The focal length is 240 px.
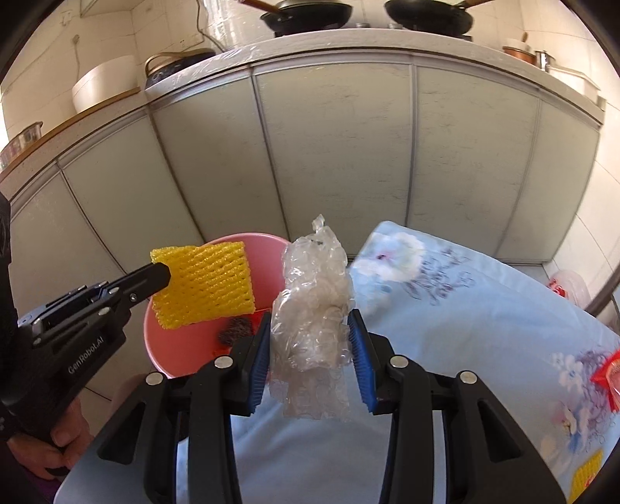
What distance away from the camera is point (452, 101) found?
0.415 m

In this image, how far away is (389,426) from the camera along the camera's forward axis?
0.487 feet

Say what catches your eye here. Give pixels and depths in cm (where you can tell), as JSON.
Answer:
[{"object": "red wrapper", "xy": [608, 376]}, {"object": "tabletop", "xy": [484, 310], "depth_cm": 20.0}]

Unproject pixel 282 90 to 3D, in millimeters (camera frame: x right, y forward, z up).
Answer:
(-70, 486, 407)

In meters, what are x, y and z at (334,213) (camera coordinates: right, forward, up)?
(0.076, 0.735, 0.130)

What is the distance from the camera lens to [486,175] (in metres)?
0.522

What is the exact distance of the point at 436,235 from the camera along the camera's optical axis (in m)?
0.714

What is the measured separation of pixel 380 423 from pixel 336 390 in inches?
3.79

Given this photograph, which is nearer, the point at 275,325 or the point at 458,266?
the point at 275,325

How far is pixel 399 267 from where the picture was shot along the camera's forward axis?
0.820 feet

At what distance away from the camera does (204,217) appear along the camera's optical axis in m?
0.837

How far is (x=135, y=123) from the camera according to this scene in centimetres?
49.1

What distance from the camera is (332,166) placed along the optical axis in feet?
2.037

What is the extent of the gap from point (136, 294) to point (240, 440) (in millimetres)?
140

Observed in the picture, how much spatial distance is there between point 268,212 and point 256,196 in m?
0.071

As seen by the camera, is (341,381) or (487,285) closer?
(341,381)

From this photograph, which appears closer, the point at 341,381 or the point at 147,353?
the point at 341,381

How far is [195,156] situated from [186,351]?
1.993 ft
